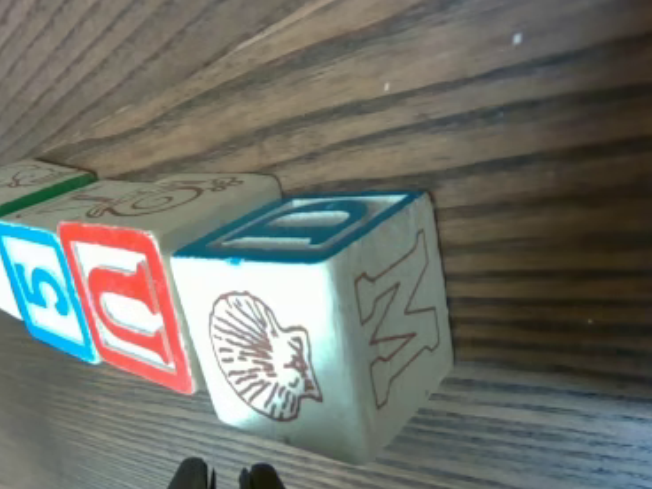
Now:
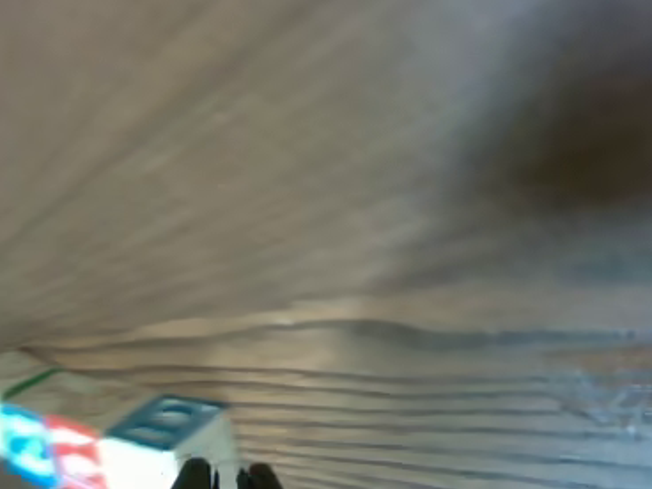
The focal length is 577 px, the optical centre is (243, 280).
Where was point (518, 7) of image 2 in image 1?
out of view
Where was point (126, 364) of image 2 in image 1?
[205, 139]
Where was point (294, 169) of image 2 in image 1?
out of view
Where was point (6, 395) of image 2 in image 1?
[4, 211]
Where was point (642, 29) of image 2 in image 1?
out of view
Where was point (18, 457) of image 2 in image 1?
[36, 313]
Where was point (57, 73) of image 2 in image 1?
out of view
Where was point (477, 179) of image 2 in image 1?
out of view
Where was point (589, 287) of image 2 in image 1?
out of view
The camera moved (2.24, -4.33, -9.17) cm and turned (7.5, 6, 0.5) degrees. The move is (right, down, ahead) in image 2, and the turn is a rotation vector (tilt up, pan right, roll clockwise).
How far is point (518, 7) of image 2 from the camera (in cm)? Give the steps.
In image 1: out of view, so can't triangulate
Estimated depth ≈ 10.3 cm
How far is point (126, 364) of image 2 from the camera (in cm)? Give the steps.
In image 1: (205, 139)
Lens distortion: small
With the camera's turn undone = (205, 139) rotated by (-7.5, -6, -0.5) degrees = (144, 216)
Parallax in y = 216 − 364 = -148 px
Pixels from centre = 216 − 280 = -64 px
Depth = (focal length × move down − pixels from centre × move ahead) ÷ parallax = (577 × (-4.33) − (-64) × (-9.17)) ÷ (-148) = (-2498.41 − 586.88) ÷ (-148) = -3085.29 ÷ (-148) = 20.8 cm
